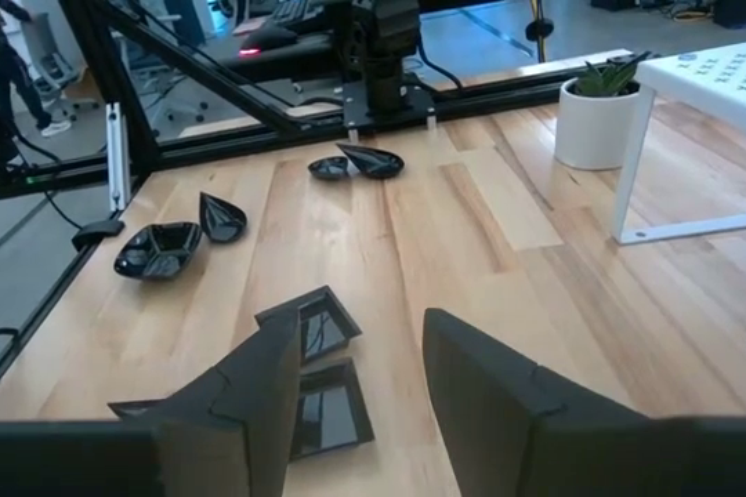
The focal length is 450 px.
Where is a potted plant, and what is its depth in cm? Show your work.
Pixel: (598, 95)
Opposite edges: (580, 168), (606, 66)
Apparent size = sqrt((606 - 580)^2 + (168 - 66)^2) = 105 px
Physical size: about 9.8 cm
Distance from the camera = focal length * physical size / apparent size = 450 * 9.8 / 105 = 42.0 cm
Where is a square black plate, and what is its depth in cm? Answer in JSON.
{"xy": [329, 329], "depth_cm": 32.7}
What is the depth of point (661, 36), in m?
3.10
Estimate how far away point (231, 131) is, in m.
0.69
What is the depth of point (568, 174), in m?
0.45
